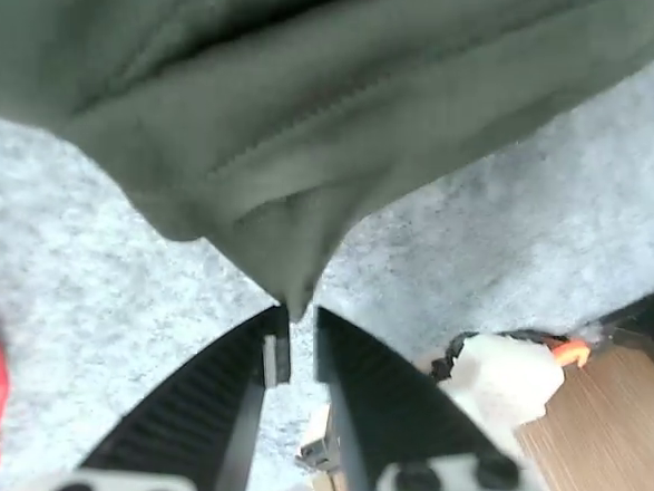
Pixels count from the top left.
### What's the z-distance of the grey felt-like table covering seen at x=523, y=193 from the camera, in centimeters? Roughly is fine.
16 centimeters

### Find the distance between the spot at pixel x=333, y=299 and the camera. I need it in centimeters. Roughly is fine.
18 centimeters

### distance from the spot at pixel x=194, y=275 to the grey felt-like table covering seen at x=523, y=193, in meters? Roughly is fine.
0.10 meters

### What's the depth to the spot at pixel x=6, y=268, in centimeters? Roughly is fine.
12 centimeters

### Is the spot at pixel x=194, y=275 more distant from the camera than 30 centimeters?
no

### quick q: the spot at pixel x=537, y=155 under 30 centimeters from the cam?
yes

